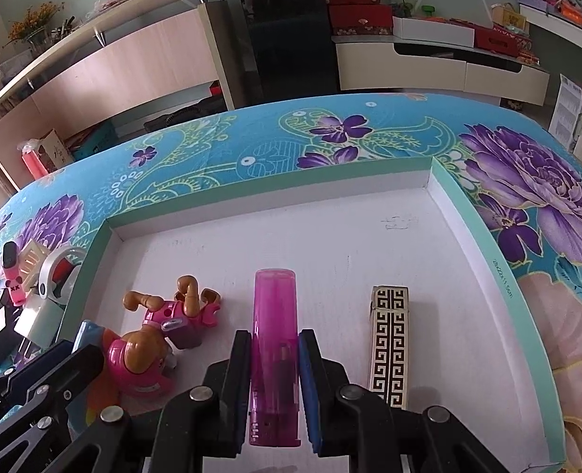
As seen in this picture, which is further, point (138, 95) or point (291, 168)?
point (138, 95)

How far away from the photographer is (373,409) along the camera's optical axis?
0.225ft

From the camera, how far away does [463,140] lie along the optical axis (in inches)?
10.53

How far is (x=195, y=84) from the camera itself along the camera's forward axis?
49.41 inches

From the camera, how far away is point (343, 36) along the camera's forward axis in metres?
1.09

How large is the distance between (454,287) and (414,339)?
48mm

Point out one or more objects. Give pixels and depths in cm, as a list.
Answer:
- pink lighter (275, 318): 12.2 cm
- white tray (504, 271): 13.7 cm

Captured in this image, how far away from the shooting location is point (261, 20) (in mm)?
912

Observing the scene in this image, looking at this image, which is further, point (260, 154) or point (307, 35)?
point (307, 35)

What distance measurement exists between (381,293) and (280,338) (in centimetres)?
6.6

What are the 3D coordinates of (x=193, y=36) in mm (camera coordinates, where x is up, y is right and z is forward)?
(948, -425, 1051)

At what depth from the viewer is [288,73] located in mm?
1098

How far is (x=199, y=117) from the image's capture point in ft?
3.38

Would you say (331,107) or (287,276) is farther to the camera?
(331,107)

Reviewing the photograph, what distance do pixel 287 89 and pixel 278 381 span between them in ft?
4.14

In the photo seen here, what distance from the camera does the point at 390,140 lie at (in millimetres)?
281

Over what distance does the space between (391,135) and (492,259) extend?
7.18 inches

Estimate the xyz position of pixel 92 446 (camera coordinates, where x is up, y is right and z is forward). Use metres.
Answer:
(-0.051, -0.049, 0.044)
